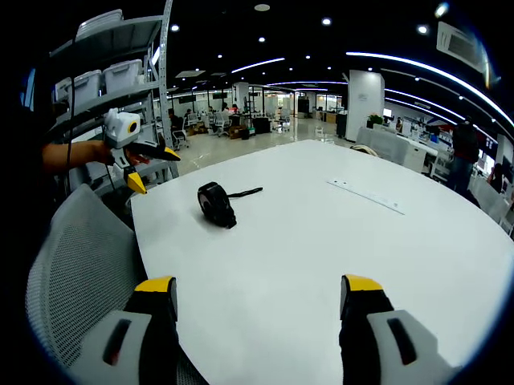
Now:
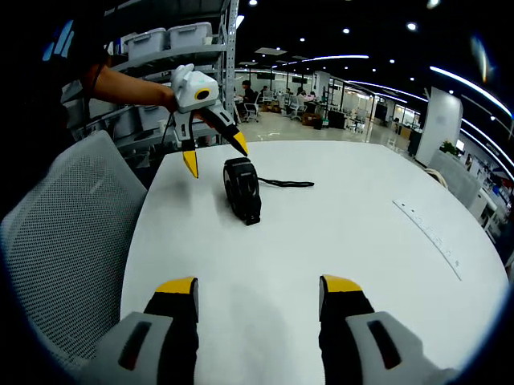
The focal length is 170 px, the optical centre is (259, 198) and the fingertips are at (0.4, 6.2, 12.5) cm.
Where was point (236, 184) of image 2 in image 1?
[214, 201]
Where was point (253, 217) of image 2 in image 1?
[231, 221]
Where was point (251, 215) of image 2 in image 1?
[230, 220]
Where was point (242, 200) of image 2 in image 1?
[222, 211]
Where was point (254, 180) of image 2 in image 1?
[226, 196]
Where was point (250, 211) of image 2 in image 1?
[229, 217]
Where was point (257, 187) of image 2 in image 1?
[228, 200]
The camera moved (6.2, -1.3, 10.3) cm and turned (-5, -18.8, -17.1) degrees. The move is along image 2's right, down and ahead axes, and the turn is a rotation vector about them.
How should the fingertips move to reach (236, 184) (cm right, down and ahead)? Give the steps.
Same point in image 1: (214, 201)
Lens distortion: small
With the camera's turn undone = (214, 201) rotated by (5, 18.8, 17.1) degrees = (273, 182)
Disparity in x = 273 - 236 = 37 px
Pixels from centre = 273 - 259 = 14 px
Depth = (focal length * move right - pixels from centre * move ahead) / disparity = (170 * 6.2 - 14 * 10.3) / 37 = (1054 - 144.2) / 37 = 909.8 / 37 = 24.6 cm
Right of the camera = (x - centre x) * depth / focal length = (236 - 259) * 24.6 / 170 = -3.3 cm
Down from the camera = (y - centre y) * depth / focal length = (184 - 198) * 24.6 / 170 = -2.0 cm
Offset = (right, down, depth) - fingertips = (-3.3, -2.0, 24.6) - (0.4, 6.2, 12.5) = (-3.7, -8.2, 12.1) cm
Between the fingers? no
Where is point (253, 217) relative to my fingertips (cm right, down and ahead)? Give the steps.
Same point in image 1: (231, 221)
Lens distortion: small
With the camera's turn undone = (231, 221) rotated by (5, 18.8, 17.1) degrees = (283, 205)
Disparity in x = 283 - 253 = 30 px
Pixels from centre = 283 - 259 = 24 px
Depth = (focal length * move right - pixels from centre * move ahead) / disparity = (170 * 6.2 - 24 * 10.3) / 30 = (1054 - 247.2) / 30 = 806.8 / 30 = 26.9 cm
Right of the camera: about -1.1 cm
Down from the camera: about 3.0 cm
Offset = (right, down, depth) - fingertips = (-1.1, 3.0, 26.9) - (0.4, 6.2, 12.5) = (-1.5, -3.2, 14.4) cm
Between the fingers? no
